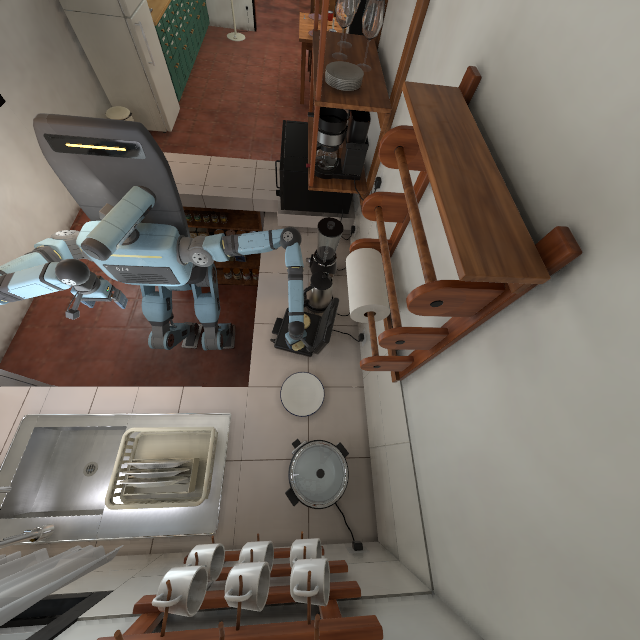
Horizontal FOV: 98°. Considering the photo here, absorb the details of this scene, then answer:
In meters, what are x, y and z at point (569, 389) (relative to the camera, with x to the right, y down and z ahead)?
(0.346, 0.096, 0.382)

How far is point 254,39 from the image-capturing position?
5.089 meters

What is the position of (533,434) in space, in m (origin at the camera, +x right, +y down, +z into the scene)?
(0.338, 0.181, 0.437)

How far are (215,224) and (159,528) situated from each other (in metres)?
1.796

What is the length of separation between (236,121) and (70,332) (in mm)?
3428

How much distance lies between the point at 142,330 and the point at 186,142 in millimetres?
2678

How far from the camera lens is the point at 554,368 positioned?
0.405m

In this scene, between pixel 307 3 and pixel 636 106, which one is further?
pixel 307 3

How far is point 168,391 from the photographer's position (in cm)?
133.0

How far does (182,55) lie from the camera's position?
12.955 ft

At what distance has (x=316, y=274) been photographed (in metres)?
1.470

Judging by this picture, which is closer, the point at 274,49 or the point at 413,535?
the point at 413,535

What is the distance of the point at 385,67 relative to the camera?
48.55 inches

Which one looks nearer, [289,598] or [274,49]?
[289,598]

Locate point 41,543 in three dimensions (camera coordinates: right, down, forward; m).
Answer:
(-1.047, 0.840, 1.036)

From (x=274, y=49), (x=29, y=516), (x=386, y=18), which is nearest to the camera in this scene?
(x=29, y=516)

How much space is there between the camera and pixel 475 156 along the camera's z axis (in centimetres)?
51.0

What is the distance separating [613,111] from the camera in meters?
0.338

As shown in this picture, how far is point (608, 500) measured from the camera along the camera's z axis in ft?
1.090

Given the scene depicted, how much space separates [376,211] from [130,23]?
3723 millimetres

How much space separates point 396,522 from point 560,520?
0.711 m

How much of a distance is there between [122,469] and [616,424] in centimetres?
148.2

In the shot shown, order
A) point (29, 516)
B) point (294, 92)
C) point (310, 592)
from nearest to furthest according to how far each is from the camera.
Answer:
point (310, 592) < point (29, 516) < point (294, 92)
